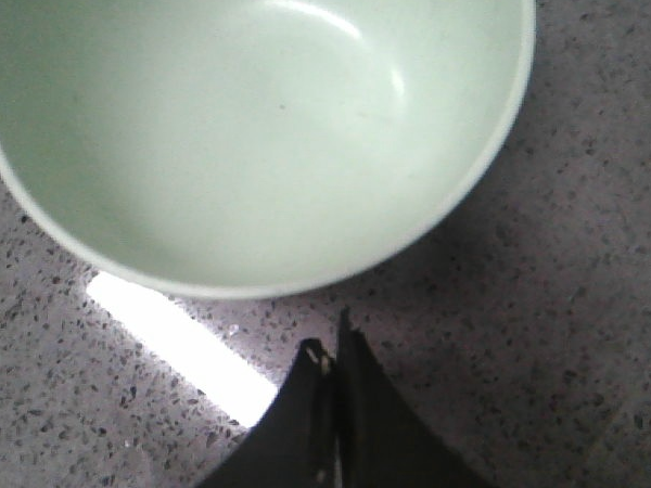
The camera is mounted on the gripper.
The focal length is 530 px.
depth of the spot at x=119, y=178
(Unit: m) Format: JSON
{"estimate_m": 0.16}
Which of these two is further from the camera: the spot at x=262, y=345, the spot at x=103, y=226? Format: JSON
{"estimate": "spot at x=262, y=345"}
Which one is closer to the lens, the spot at x=88, y=370 or the spot at x=60, y=16, in this image? Format: JSON
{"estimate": "spot at x=60, y=16"}
How much distance separates the camera from the spot at x=77, y=428, in m? Format: JSON
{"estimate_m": 0.17}
How far back from the lens is the spot at x=443, y=37, in m? Format: JSON
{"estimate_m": 0.15}
Could you work out the distance between the spot at x=443, y=37 and the spot at x=60, y=16, in m? Format: JSON
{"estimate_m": 0.11}
